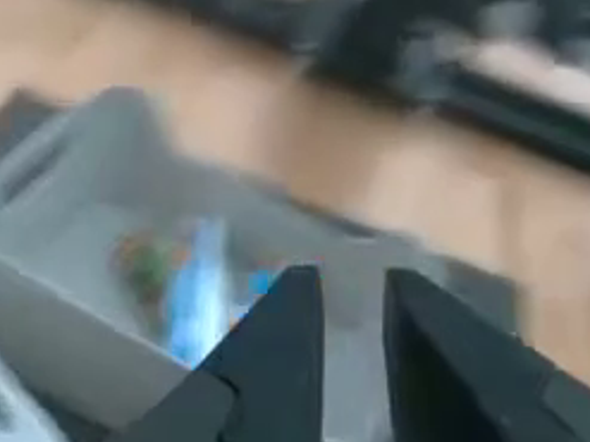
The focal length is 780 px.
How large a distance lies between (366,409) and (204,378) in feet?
0.931

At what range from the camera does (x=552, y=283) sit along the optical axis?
0.534 meters

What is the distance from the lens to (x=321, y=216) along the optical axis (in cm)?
50.6

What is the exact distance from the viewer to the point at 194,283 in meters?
0.412

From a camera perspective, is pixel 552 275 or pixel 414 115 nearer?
pixel 552 275

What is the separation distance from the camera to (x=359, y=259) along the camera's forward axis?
41.5cm

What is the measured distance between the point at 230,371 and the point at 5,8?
54.9 cm

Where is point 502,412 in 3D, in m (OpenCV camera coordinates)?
(0.018, 0.016, 0.067)

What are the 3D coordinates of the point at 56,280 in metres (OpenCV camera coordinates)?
(-0.122, 0.030, 0.395)

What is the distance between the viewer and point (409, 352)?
0.093 metres

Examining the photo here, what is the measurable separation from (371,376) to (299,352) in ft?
1.013

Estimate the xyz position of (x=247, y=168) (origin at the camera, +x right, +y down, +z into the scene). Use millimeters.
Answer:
(-32, -36, 514)

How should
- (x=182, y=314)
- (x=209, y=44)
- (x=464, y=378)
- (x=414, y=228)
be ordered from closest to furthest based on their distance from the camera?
(x=464, y=378)
(x=182, y=314)
(x=414, y=228)
(x=209, y=44)

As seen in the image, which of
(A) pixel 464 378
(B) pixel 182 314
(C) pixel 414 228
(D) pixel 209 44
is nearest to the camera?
(A) pixel 464 378

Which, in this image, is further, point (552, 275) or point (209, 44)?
point (209, 44)

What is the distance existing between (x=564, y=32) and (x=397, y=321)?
0.344 meters

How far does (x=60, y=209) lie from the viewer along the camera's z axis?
1.332ft

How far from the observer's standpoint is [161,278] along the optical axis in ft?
1.348

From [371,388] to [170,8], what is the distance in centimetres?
38.4

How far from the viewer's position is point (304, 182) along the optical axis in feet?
1.718

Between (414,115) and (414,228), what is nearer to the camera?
(414,228)

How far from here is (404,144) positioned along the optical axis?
59.4cm

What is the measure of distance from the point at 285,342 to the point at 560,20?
36.9cm
